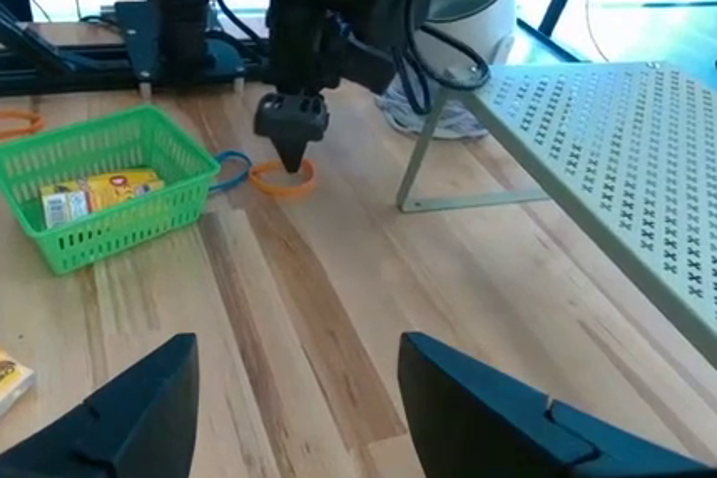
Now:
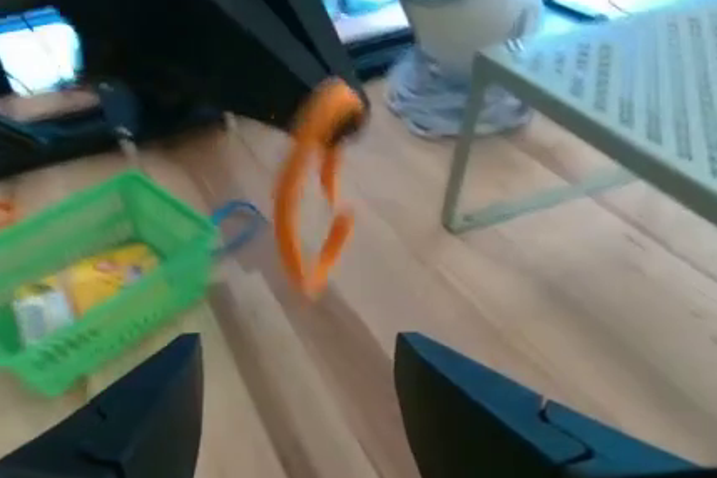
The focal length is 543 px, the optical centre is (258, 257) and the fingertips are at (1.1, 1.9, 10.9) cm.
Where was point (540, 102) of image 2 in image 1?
[490, 124]
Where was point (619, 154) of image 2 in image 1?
[540, 178]
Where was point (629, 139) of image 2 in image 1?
[549, 168]
